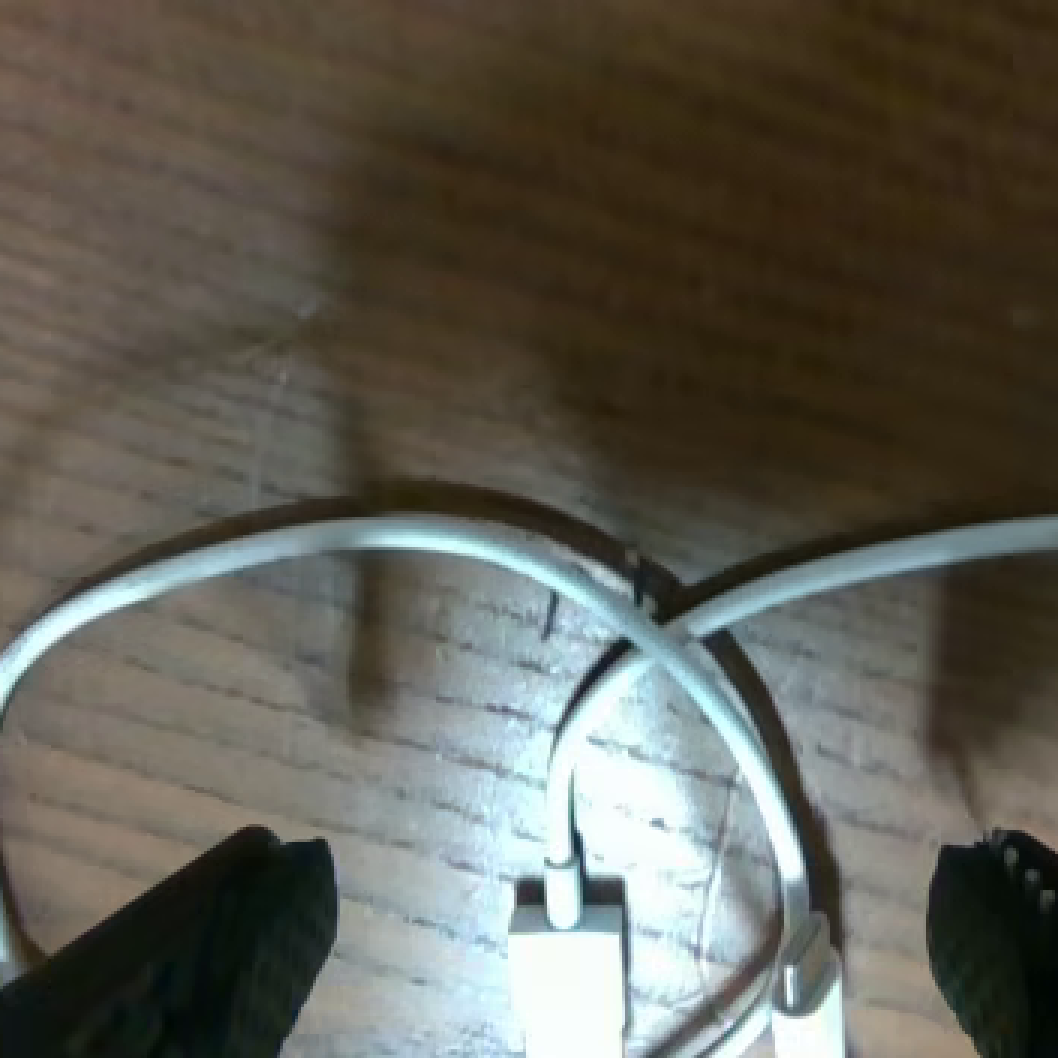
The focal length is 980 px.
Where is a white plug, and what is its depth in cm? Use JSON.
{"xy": [563, 960], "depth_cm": 11.7}
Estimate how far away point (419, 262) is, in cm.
8.9
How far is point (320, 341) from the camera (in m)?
0.092
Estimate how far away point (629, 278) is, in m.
0.089
